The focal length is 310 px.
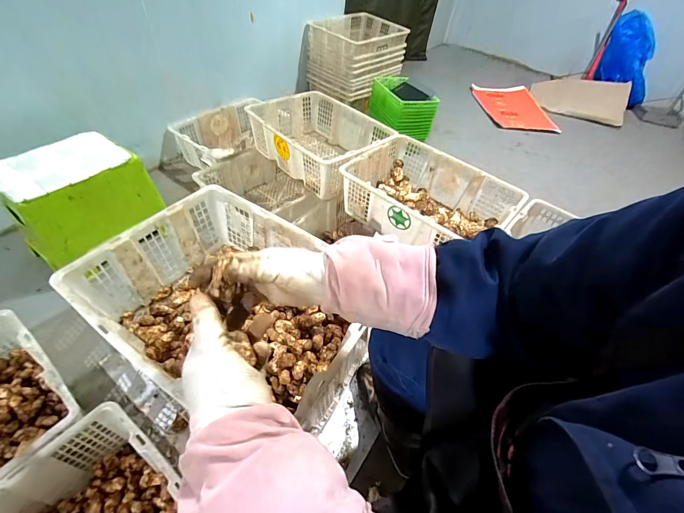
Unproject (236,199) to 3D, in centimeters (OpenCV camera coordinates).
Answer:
(-23.1, -12.4, 68.6)

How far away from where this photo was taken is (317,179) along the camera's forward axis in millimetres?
1071

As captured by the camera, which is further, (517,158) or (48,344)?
(517,158)

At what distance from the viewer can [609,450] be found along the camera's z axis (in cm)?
14.3

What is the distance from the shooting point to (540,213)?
945 millimetres

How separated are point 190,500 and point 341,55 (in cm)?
188.0

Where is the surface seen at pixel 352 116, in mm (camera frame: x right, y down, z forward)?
(42, -556, 1245)

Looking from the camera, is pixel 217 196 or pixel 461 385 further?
pixel 217 196

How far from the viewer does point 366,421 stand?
78.8 cm

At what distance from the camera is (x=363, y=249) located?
1.205 ft

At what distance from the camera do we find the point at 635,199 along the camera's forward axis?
1975mm

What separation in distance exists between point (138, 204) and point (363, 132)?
2.849ft

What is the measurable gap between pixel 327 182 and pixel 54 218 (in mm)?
760

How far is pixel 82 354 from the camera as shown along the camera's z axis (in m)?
0.831

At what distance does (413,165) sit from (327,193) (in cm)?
34.5

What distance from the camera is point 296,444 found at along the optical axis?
245 millimetres

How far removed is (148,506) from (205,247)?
535 millimetres

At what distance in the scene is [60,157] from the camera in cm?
88.2

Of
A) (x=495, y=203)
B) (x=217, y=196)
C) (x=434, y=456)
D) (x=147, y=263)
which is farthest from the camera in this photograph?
(x=495, y=203)

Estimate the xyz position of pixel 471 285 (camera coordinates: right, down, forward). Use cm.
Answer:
(13.6, 3.1, 32.9)

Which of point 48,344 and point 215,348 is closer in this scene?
point 215,348

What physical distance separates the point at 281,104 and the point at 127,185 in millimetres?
656

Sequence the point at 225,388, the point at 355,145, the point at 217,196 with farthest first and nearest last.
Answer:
the point at 355,145 → the point at 217,196 → the point at 225,388
